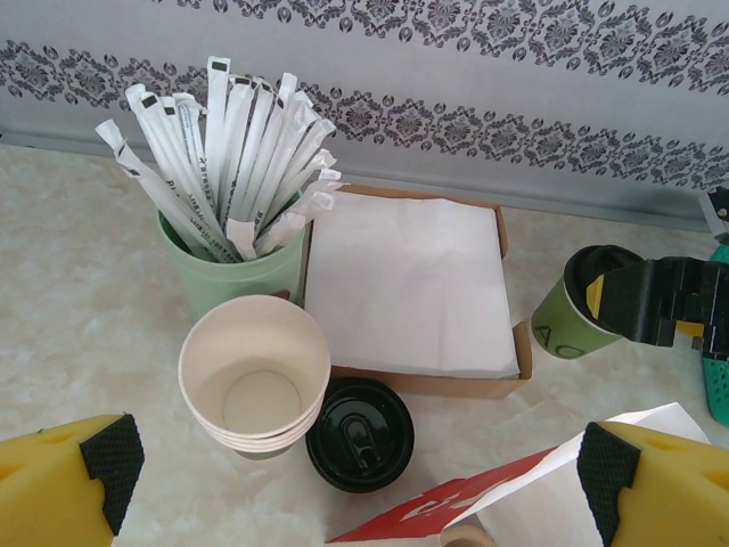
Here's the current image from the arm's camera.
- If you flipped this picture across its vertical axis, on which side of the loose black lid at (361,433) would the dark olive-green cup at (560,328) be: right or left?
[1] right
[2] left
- 2
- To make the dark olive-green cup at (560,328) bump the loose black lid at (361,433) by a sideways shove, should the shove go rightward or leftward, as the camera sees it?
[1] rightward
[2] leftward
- 2
